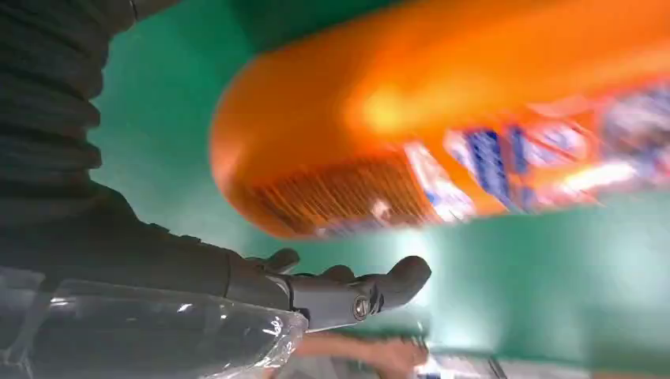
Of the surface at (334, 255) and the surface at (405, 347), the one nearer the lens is the surface at (334, 255).
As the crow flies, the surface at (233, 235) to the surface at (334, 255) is 5.2 inches.
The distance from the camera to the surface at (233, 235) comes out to 16.5 inches.
